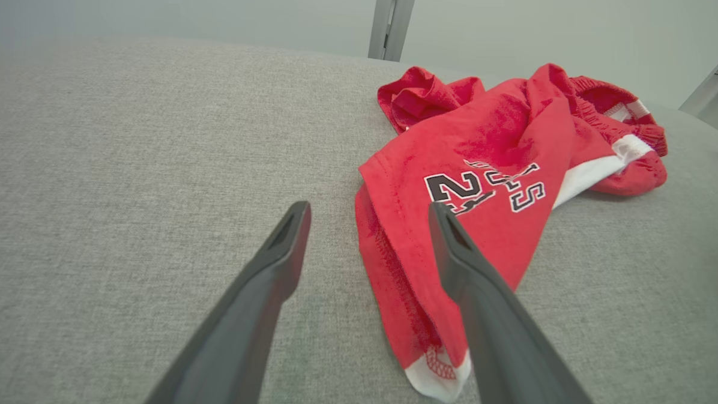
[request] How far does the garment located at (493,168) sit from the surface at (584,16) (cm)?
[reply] 75.6cm
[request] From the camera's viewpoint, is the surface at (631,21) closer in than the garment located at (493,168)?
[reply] no
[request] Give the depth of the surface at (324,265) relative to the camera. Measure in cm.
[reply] 15.2cm
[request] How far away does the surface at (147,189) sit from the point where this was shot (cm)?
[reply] 16.5cm
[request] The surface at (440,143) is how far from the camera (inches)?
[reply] 7.2in
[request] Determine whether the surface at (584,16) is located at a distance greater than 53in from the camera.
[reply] no
